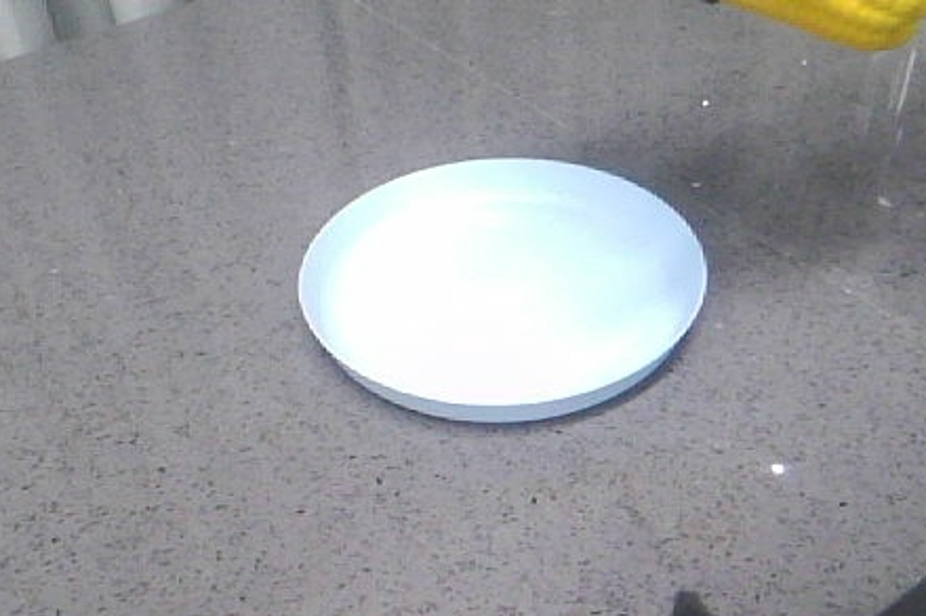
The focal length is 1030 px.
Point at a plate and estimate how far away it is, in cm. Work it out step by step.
Pixel: (497, 289)
Edge pixels: (299, 291), (703, 291)
Size in the image = 703 - 299 = 404 px
Real size ≈ 17.9 cm
Distance = focal length · real size / size in the image = 1030 · 17.9 / 404 = 45.6 cm
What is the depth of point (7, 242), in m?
0.538
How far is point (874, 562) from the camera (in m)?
0.368
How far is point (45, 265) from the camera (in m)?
0.523
